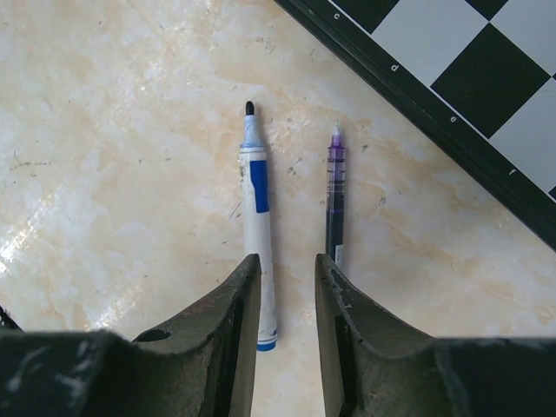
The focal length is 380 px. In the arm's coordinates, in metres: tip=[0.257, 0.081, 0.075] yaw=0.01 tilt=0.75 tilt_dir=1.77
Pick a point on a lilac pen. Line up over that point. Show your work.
Lilac pen: pixel (334, 161)
Going straight down, the gripper lands at: (310, 232)
Error right in the image ≈ 0.013 m
Error up in the image ≈ 0.040 m
Image right, in the arm's axes = (cos(yaw), sin(yaw)) = (cos(0.01), sin(0.01)) = (1.000, 0.010)
Image up, in the arm's axes = (-sin(yaw), cos(yaw)) = (-0.010, 1.000)
Move = error right × image right + error up × image up = 0.013 × (1.000, 0.010) + 0.040 × (-0.010, 1.000) = (0.013, 0.040) m
New position = tip + move = (0.257, 0.081) + (0.013, 0.040) = (0.270, 0.121) m
Distance to move = √(0.013² + 0.040²) = 0.042 m
Lined up to begin with (within 0.02 m)? 0.042 ≥ 0.02, so no
